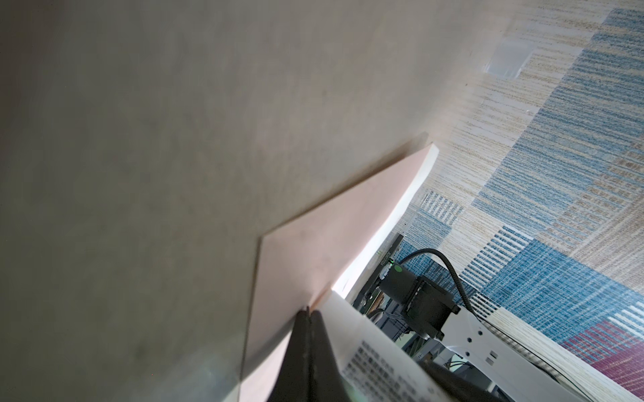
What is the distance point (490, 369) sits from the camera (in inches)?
11.60

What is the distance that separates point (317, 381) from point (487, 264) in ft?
2.482

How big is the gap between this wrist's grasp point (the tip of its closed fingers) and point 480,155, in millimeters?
640

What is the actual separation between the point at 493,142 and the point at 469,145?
4.7 centimetres

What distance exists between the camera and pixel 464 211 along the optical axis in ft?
2.026

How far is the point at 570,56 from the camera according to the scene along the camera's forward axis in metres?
0.422

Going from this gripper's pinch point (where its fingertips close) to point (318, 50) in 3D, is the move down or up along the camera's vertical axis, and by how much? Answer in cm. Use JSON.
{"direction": "up", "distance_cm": 7.1}

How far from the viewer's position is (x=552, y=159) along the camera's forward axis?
47.8cm

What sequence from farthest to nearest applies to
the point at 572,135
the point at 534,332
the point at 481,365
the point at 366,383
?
1. the point at 534,332
2. the point at 572,135
3. the point at 481,365
4. the point at 366,383

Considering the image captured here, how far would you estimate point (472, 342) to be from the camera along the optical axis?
1.039 ft

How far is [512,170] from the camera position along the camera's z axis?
1.719ft

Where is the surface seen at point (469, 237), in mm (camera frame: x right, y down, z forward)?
(449, 114, 631)

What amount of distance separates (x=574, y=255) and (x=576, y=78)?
0.350 metres

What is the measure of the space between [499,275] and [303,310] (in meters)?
0.751

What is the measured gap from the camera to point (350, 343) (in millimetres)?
100

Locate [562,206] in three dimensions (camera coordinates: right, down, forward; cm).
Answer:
(55.1, 2.6, 49.0)

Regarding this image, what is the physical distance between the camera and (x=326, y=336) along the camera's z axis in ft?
0.259

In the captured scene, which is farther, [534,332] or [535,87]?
[534,332]

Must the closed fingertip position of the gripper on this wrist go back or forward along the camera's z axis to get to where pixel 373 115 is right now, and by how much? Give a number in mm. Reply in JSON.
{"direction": "back", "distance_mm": 38}

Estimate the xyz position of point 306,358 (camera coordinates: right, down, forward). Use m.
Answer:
(-0.001, 0.049, 0.071)

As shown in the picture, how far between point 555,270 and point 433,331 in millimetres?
430

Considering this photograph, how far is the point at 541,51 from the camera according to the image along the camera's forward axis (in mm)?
442

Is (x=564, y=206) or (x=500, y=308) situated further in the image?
(x=500, y=308)

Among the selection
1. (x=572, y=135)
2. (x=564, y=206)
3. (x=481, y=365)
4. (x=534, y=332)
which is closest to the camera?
(x=481, y=365)

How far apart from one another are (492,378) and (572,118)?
48.1 cm

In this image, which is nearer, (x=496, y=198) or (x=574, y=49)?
(x=574, y=49)

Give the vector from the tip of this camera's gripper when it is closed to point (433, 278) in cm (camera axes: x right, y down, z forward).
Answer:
(41.2, 20.9, 65.0)
